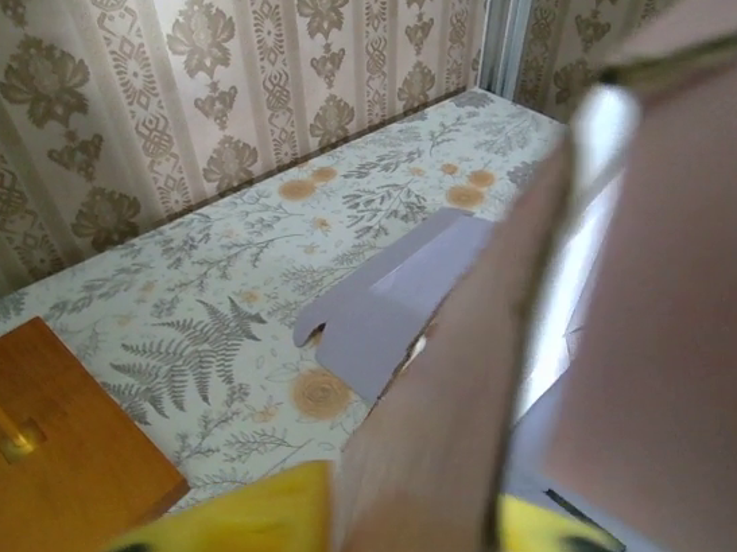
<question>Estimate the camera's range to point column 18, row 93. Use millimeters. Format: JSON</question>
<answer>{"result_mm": 407}</answer>
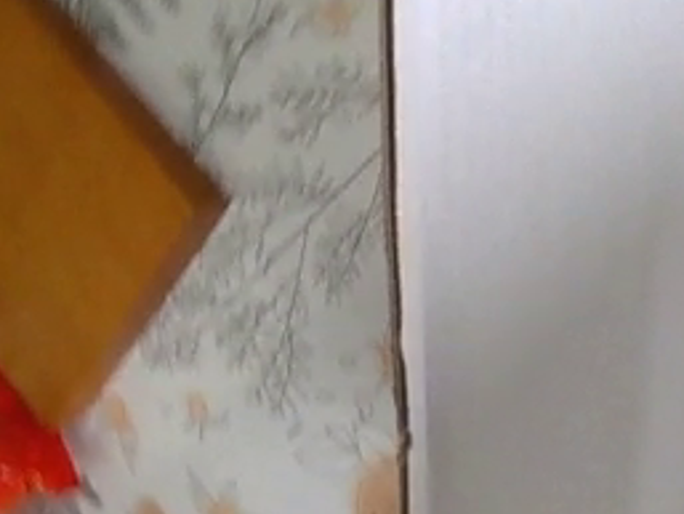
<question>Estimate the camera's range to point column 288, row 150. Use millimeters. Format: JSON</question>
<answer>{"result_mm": 328}</answer>
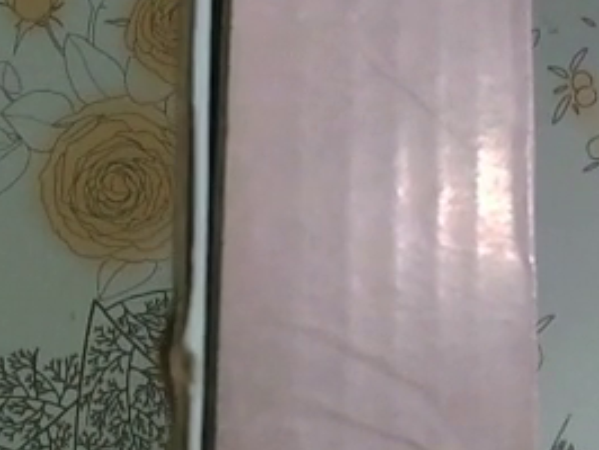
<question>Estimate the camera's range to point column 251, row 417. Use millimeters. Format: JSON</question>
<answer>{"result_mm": 62}</answer>
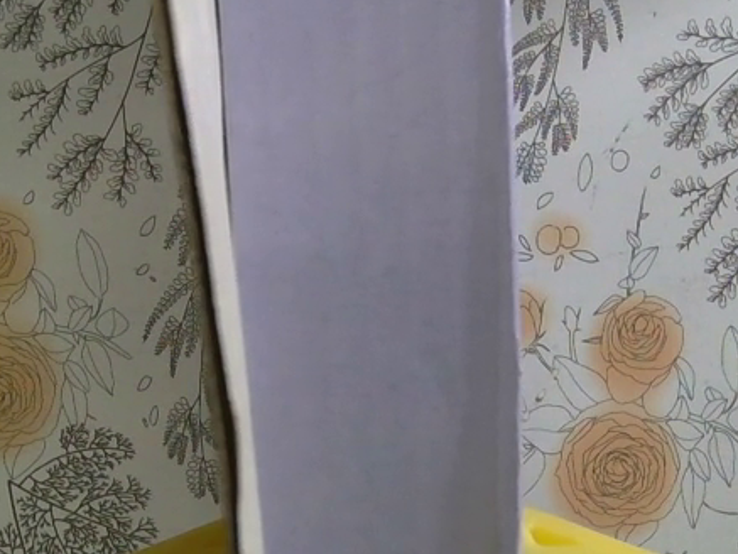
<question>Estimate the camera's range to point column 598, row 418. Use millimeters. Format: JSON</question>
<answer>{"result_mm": 201}</answer>
